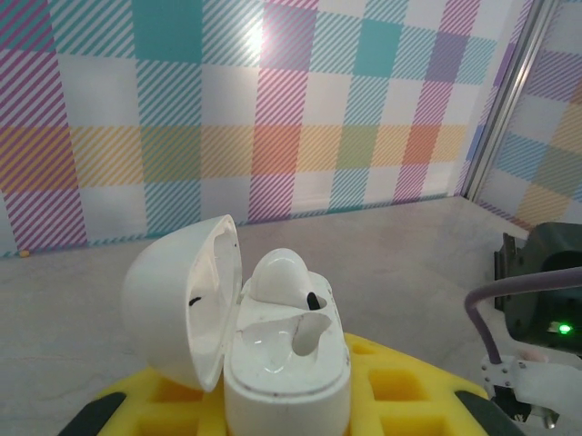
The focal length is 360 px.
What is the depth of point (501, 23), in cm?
71.7
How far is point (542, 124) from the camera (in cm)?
76.5
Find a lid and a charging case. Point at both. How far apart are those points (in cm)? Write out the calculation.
Lid: pixel (183, 285), depth ≈ 5.3 cm
Charging case: pixel (198, 326), depth ≈ 6.0 cm
Gap in the image plane ≈ 0.8 cm
Depth gap = 6.0 - 5.3 = 0.7 cm
Distance = sqrt(gap in the image plane^2 + depth gap^2) = sqrt(0.8^2 + 0.7^2) = 1.1 cm
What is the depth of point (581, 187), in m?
0.72
